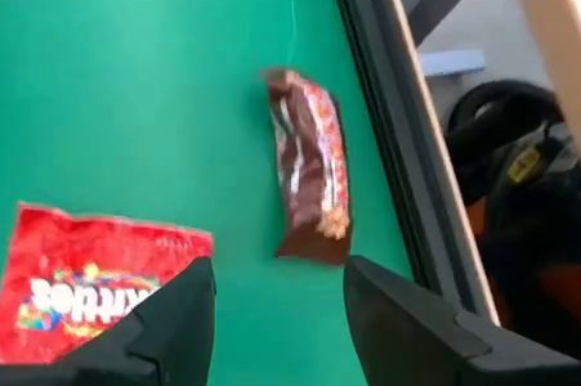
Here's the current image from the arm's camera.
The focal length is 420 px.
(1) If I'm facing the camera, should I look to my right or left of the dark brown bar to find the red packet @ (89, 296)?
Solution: right
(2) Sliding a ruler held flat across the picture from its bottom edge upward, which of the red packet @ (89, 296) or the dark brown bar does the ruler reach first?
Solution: the red packet
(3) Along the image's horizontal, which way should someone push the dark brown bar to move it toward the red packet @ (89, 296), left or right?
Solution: left
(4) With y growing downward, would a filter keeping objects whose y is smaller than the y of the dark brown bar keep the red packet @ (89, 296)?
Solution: no
